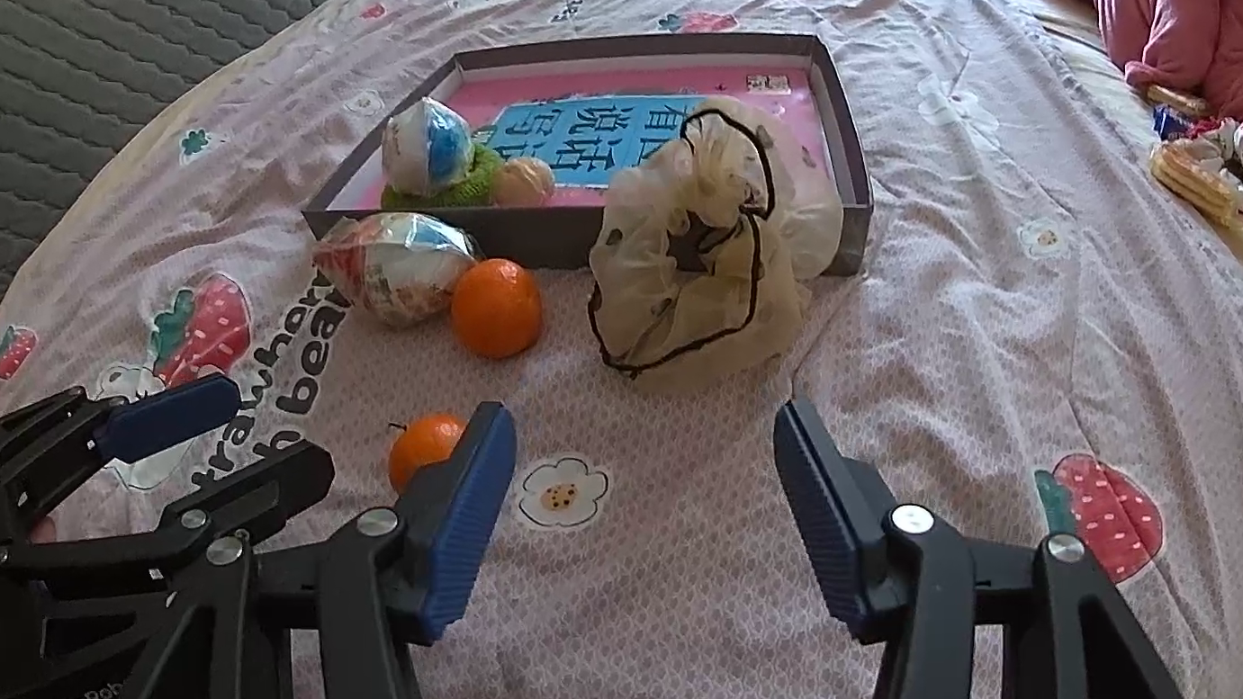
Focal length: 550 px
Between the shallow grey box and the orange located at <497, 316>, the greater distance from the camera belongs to the shallow grey box.
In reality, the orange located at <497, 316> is 0.038 metres wide.
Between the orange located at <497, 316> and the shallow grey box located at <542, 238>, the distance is 0.055 metres.
